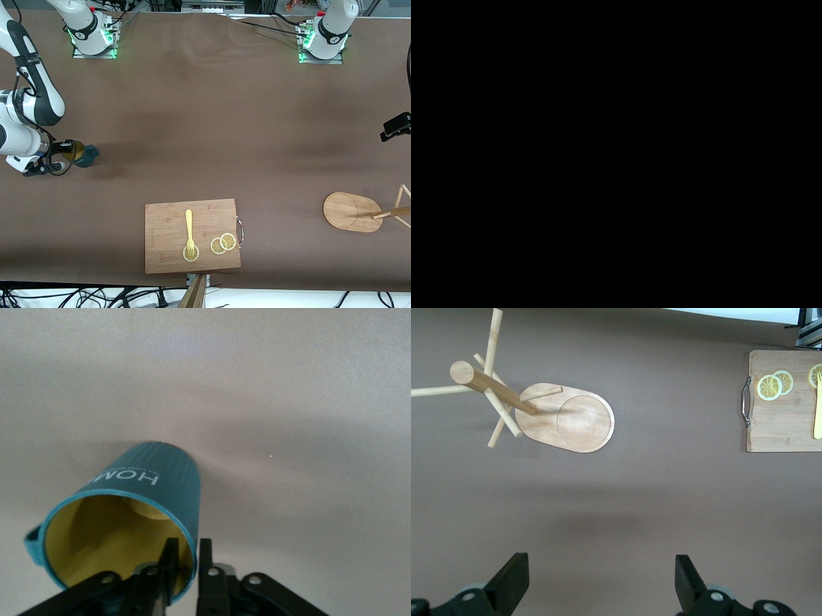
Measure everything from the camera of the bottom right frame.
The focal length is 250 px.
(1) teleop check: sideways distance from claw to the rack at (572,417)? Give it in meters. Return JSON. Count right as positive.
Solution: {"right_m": -0.093}
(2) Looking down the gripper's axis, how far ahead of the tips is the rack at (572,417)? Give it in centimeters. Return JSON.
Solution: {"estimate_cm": 40.2}
